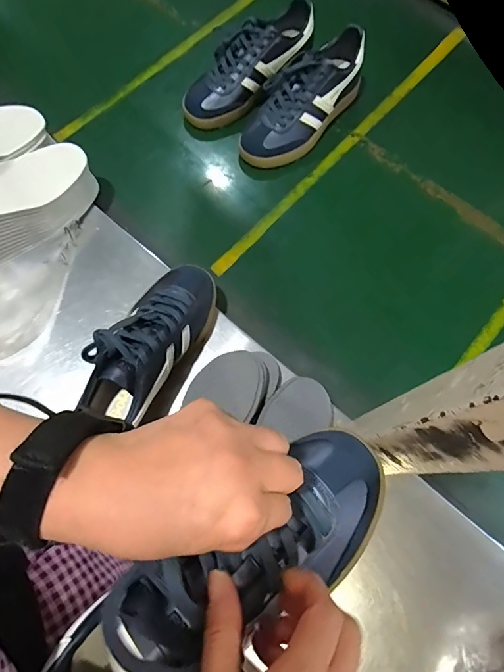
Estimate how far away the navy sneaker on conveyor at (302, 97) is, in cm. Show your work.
Opposite edges: (364, 29), (248, 164)
Real size ≈ 28.1 cm
Size in pixels = √((364 - 248)² + (164 - 29)²) = 178 px
Focal length ≈ 410 px
Distance from the camera = focal length · real size / size in pixels = 410 · 28.1 / 178 = 64.7 cm
